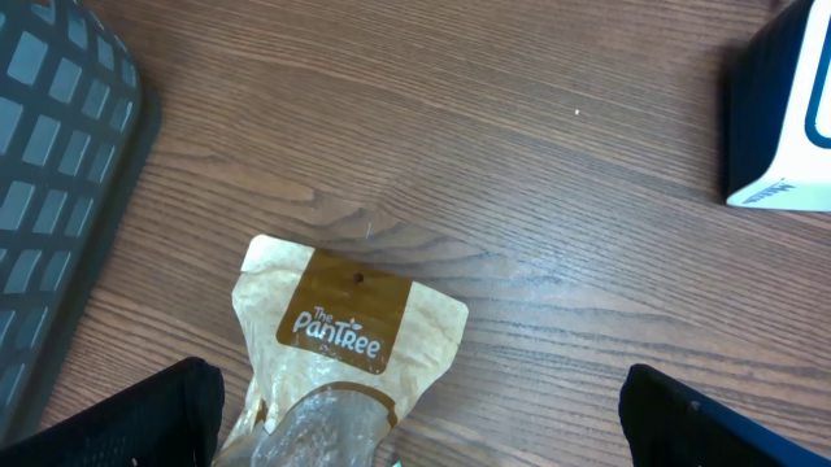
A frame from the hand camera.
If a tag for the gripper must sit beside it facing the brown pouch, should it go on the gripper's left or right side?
left

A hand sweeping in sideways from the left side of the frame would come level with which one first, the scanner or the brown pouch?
the brown pouch

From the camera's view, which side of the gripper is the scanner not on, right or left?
left

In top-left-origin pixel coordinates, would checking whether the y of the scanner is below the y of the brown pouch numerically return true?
yes

